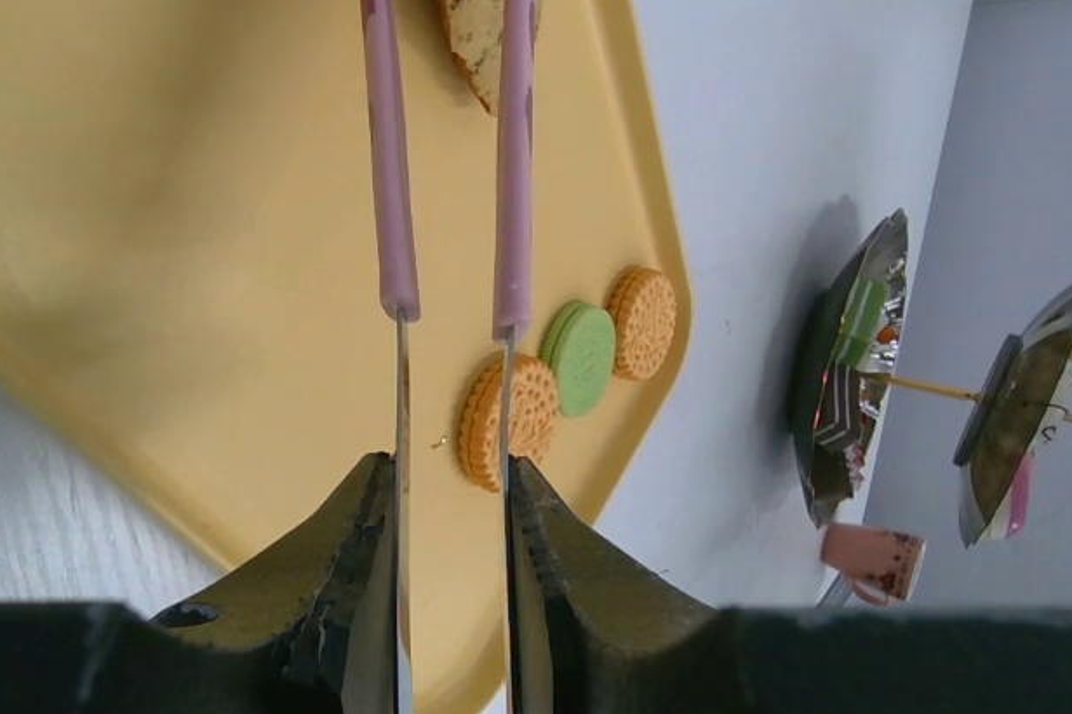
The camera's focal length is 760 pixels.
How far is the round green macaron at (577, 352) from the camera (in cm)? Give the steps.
Real size: about 4.6 cm
Edges: (577, 302), (577, 415)
Size in pixels = 415 - 302 = 113 px
Depth = focal length * real size / size in pixels = 760 * 4.6 / 113 = 30.9 cm
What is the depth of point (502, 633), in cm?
30.2
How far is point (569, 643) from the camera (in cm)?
6.6
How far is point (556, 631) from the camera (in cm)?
7.2
